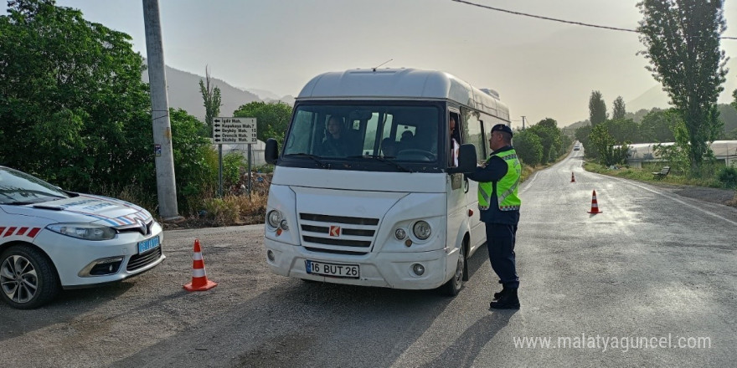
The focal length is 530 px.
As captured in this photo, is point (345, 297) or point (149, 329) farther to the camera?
point (345, 297)

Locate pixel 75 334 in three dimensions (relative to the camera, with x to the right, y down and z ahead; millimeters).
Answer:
(-2702, 1388, 4859)

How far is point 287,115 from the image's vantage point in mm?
57625

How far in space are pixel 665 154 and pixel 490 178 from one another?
4541cm

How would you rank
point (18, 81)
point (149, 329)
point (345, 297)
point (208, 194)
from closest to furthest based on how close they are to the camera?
point (149, 329)
point (345, 297)
point (18, 81)
point (208, 194)

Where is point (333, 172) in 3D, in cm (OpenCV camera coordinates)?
(-36, -12, 542)

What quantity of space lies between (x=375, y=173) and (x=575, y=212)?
36.6 ft

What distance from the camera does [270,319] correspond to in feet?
17.2

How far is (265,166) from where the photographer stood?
2531 centimetres

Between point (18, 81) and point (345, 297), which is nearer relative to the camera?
point (345, 297)

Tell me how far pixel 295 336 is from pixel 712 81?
33.0 meters

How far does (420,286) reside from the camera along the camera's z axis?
204 inches

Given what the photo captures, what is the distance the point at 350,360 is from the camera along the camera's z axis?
4234 millimetres

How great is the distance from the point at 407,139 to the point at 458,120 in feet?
2.81

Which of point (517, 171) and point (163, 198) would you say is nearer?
point (517, 171)

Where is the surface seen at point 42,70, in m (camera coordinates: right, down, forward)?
(-7.35, -2.56, 11.87)

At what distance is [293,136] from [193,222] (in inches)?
279

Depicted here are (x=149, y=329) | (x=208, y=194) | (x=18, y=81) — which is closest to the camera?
(x=149, y=329)

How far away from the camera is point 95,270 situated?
5.56m

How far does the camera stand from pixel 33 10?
13086mm

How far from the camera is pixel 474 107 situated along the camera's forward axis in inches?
278

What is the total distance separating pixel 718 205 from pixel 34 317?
17.4 m

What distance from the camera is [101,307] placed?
566cm
